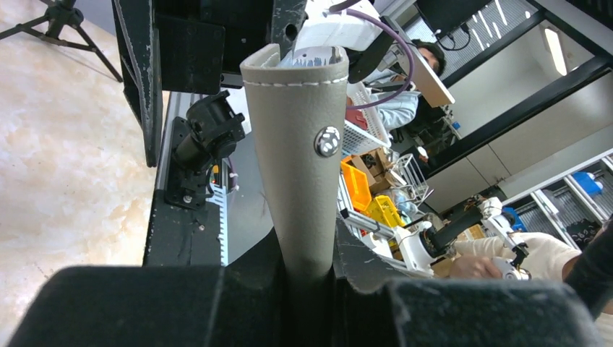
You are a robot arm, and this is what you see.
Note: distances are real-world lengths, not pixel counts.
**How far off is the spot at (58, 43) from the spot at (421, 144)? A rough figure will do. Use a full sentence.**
From the spot at (421, 144) to the spot at (58, 43) it is 463 centimetres.

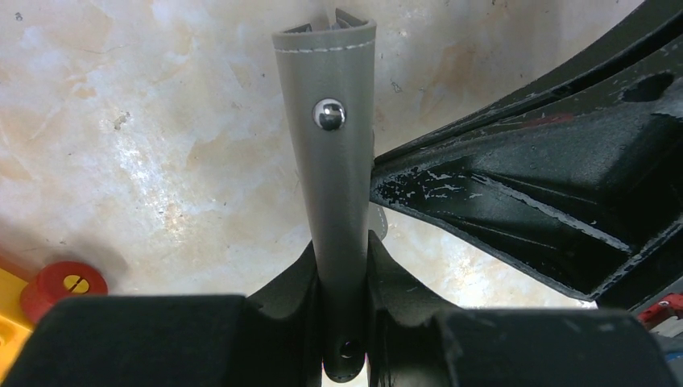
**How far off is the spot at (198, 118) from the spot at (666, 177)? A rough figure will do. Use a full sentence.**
From the spot at (666, 177) to the spot at (198, 118) it is 16 centimetres.

